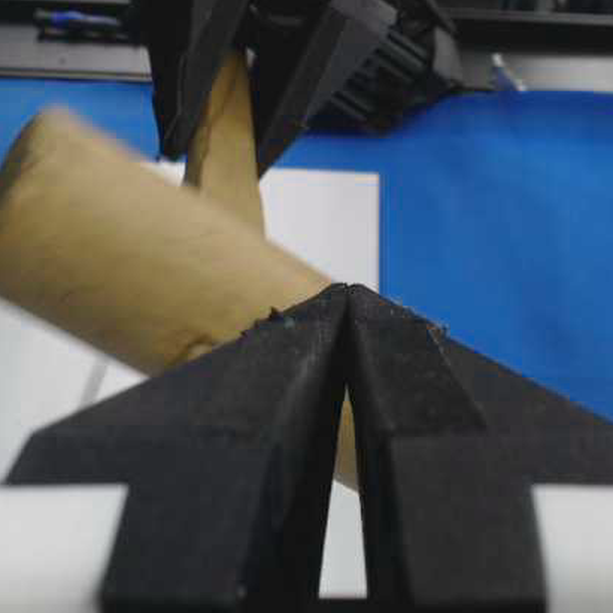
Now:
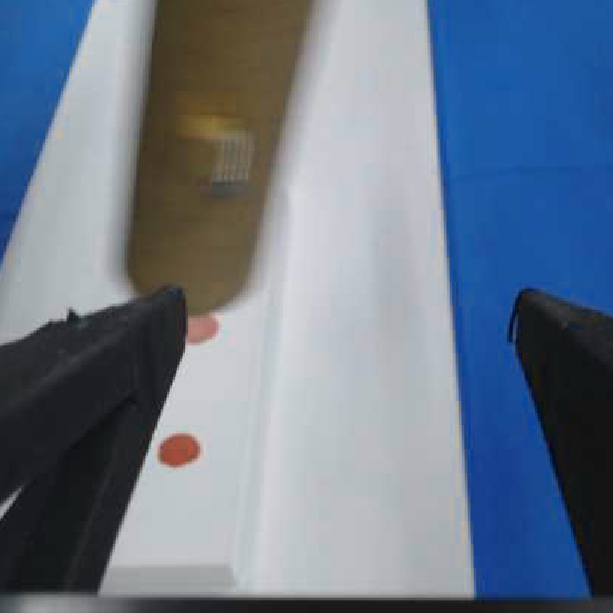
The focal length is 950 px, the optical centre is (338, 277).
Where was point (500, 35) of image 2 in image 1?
[445, 242]
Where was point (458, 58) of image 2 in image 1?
[404, 259]
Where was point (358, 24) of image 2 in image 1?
[313, 216]
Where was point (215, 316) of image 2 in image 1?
hidden
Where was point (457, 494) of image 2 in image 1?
out of view
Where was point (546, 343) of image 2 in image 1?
on the gripper
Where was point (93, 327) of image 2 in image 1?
on the gripper
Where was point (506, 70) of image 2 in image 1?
[448, 276]
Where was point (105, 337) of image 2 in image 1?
on the gripper
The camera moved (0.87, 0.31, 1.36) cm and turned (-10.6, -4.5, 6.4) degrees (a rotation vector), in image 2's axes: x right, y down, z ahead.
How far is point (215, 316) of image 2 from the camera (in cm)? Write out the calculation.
Match in image 1: hidden, so can't triangulate
Estimated depth ≈ 40.4 cm
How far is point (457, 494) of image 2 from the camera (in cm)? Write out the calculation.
Match in image 1: out of view, so can't triangulate
Estimated depth ≈ 35.9 cm
